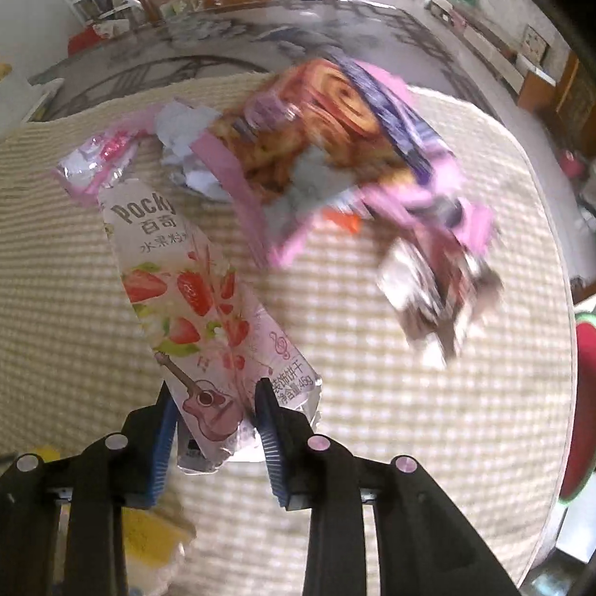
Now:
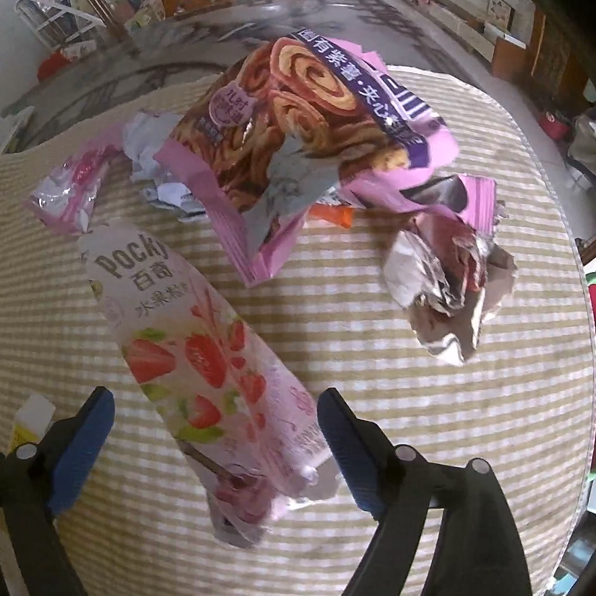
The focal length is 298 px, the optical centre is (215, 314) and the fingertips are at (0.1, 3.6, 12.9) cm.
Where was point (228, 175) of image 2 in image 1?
[256, 173]
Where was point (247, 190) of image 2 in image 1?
[271, 188]
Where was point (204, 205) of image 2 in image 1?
[231, 197]
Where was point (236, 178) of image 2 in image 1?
[262, 176]
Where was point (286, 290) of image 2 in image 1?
[293, 281]
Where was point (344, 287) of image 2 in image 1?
[345, 286]
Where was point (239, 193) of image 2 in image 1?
[263, 190]
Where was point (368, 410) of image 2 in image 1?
[354, 399]
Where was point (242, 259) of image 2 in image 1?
[260, 250]
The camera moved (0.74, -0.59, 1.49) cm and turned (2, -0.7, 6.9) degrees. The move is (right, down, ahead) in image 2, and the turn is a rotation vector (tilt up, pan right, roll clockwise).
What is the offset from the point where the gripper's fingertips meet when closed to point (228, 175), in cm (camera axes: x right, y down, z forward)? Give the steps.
Same point in image 1: (256, 173)
Lens distortion: too large to triangulate
Depth ≈ 11.8 cm
Right of the camera ≈ 0.6 cm
Down from the camera ≈ -6.0 cm
Offset = (right, down, depth) − fingertips = (0.6, -6.0, 11.8) − (0.1, 3.6, 12.9) = (0.5, -9.6, -1.1) cm
Between the fingers? no
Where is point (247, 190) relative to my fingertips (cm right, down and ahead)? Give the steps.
Same point in image 1: (271, 188)
Lens distortion: too large to triangulate
Depth ≈ 11.6 cm
Right of the camera ≈ 1.3 cm
Down from the camera ≈ -5.2 cm
Offset = (right, down, depth) − fingertips = (1.3, -5.2, 11.6) − (0.1, 3.6, 12.9) = (1.2, -8.8, -1.3) cm
Between the fingers? no
